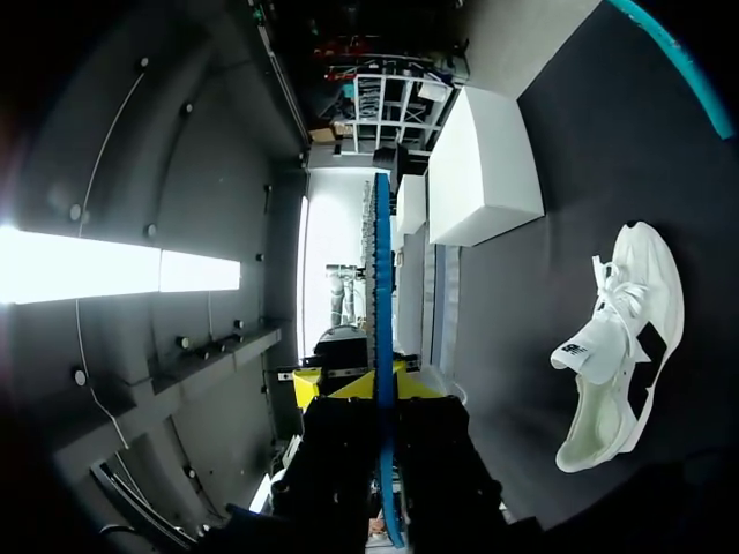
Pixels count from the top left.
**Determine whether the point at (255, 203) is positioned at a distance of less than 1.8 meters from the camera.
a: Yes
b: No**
b: No

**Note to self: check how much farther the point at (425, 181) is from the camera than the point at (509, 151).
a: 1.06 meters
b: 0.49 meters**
a: 1.06 meters

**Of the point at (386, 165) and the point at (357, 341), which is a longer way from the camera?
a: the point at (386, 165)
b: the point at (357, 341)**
a: the point at (386, 165)

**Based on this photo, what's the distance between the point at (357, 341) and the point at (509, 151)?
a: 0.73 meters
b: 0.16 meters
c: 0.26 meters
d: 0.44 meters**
d: 0.44 meters

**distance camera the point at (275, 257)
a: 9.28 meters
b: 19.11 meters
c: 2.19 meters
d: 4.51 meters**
d: 4.51 meters

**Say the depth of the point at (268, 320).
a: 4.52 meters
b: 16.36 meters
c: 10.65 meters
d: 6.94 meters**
a: 4.52 meters

